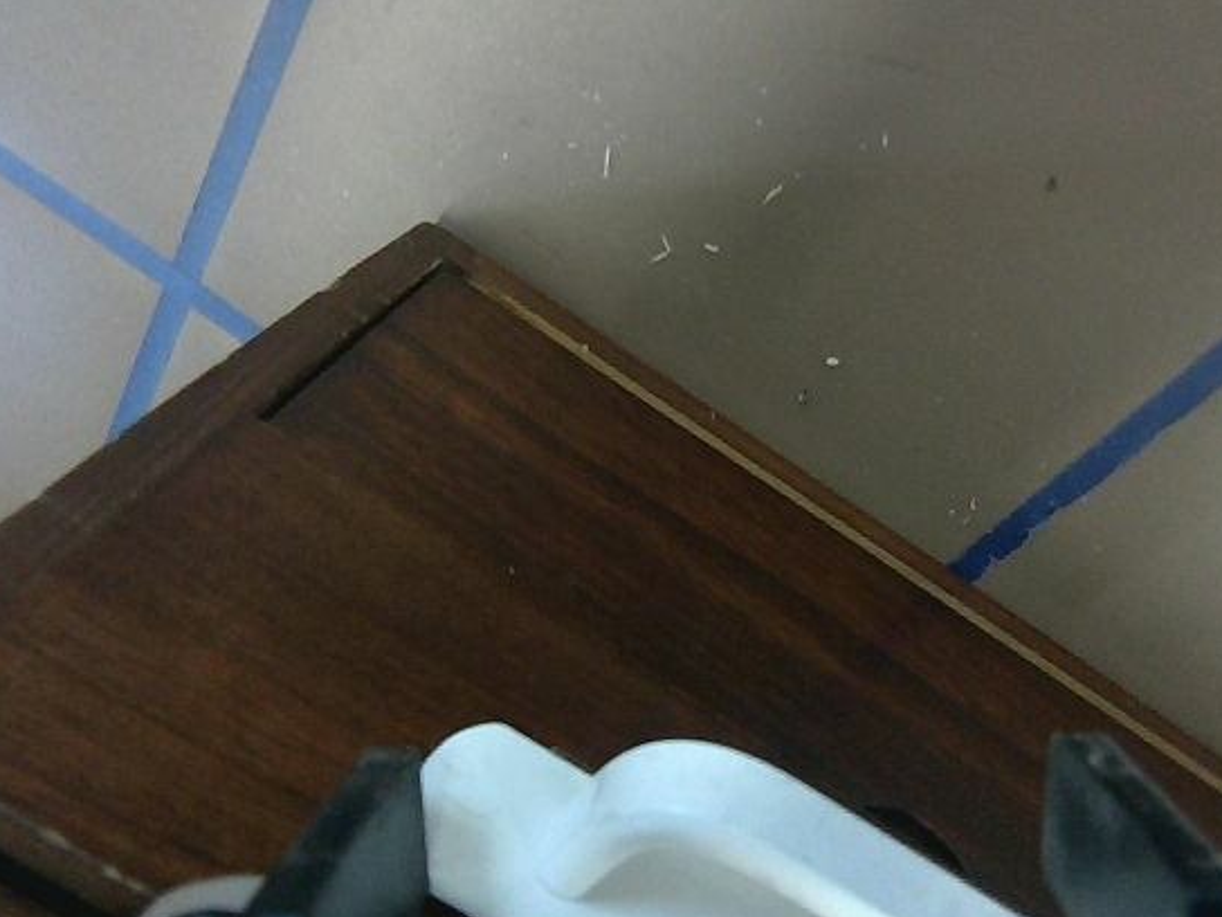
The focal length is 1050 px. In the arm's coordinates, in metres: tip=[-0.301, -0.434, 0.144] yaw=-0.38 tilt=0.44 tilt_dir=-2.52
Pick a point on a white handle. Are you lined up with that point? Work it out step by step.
White handle: pixel (776, 877)
Spot straight below the gripper: (733, 747)
Error right in the image ≈ 0.010 m
Error up in the image ≈ -0.003 m
Image right, in the arm's axes = (cos(yaw), sin(yaw)) = (cos(-0.38), sin(-0.38)) = (0.929, -0.371)
Image up, in the arm's axes = (-sin(yaw), cos(yaw)) = (0.371, 0.929)
Move = error right * image right + error up * image up = 0.010 * (0.929, -0.371) + (-0.003) * (0.371, 0.929) = (0.008, -0.006) m
Goal = tip + move = (-0.301, -0.434) + (0.008, -0.006) = (-0.293, -0.440) m
Length of the move = sqrt(0.008^2 + (-0.006)^2) = 0.010 m
Lined up (within 0.02 m)? 0.010 < 0.02, so yes
